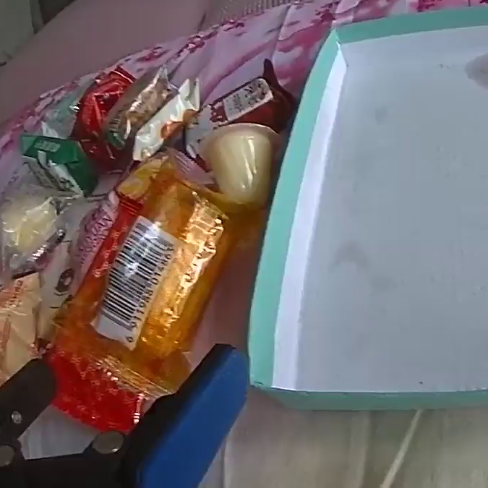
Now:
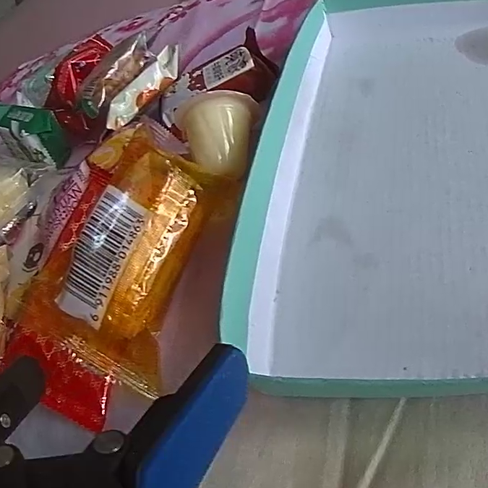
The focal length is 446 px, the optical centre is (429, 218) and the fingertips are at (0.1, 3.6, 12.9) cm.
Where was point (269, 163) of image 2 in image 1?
[290, 191]
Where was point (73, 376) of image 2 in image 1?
[107, 393]
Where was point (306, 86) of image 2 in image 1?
[324, 116]
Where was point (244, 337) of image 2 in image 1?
[271, 355]
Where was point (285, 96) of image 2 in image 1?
[304, 127]
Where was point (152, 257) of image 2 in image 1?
[183, 282]
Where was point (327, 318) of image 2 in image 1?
[349, 336]
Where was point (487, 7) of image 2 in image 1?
out of view
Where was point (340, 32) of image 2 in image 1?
[354, 62]
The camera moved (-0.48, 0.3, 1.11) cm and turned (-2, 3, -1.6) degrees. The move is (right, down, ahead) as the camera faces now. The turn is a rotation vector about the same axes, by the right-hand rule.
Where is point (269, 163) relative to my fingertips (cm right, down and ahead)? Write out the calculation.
In image 1: (290, 191)
Lens distortion: small
Without the rotation = (290, 191) rotated by (2, -3, 1.6) degrees = (265, 170)
Parallax in y = 170 - 163 = 7 px, too small to triangulate
Depth by eye ≈ 18.0 cm
Right of the camera ≈ -6.8 cm
Down from the camera ≈ -2.4 cm
Offset = (right, down, depth) - fingertips = (-6.8, -2.4, 18.0) - (0.1, 3.6, 12.9) = (-6.9, -6.0, 5.1) cm
Would closing now pinch that exact spot? no
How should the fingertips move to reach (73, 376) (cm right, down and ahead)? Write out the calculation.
In image 1: (107, 393)
Lens distortion: too large to triangulate
Depth by eye ≈ 14.0 cm
Right of the camera ≈ -15.7 cm
Down from the camera ≈ 7.0 cm
Offset = (right, down, depth) - fingertips = (-15.7, 7.0, 14.0) - (0.1, 3.6, 12.9) = (-15.8, 3.4, 1.1) cm
Would closing now pinch that exact spot? no
